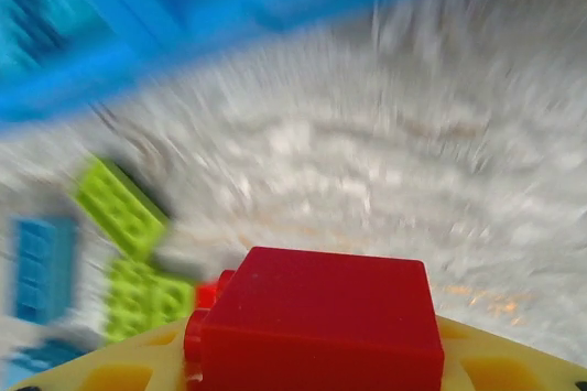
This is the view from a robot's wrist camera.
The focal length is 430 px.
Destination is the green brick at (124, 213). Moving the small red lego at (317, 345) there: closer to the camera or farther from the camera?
farther
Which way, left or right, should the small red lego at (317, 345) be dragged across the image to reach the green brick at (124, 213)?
left
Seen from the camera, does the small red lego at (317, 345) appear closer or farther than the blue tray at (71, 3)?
closer
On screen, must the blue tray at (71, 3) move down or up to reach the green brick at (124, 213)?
down
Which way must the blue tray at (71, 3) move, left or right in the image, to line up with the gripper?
right
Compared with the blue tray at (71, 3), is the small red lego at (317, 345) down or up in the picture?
down
